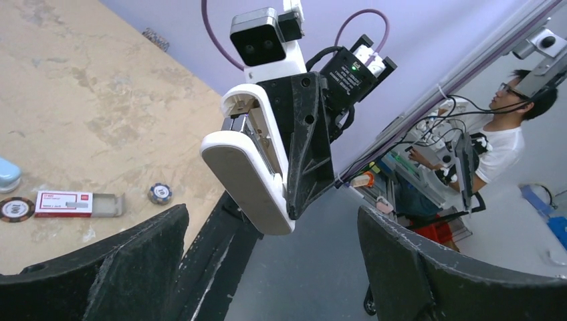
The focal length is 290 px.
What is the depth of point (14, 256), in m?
0.371
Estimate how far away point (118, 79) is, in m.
0.668
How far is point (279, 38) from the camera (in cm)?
24.6
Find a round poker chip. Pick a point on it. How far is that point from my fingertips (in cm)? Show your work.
Where the fingertips would meet: pixel (272, 210), depth ≈ 14.8 cm
Round poker chip: pixel (17, 206), depth ≈ 40.1 cm
Forward = object depth − fingertip depth = 40.1 − 14.8 = 25.3 cm
Right of the fingertips ≈ -37.4 cm
Down from the fingertips ≈ 3.8 cm
Distance = √(forward² + right² + down²) = √(25.3² + (-37.4)² + 3.8²) = 45.3 cm
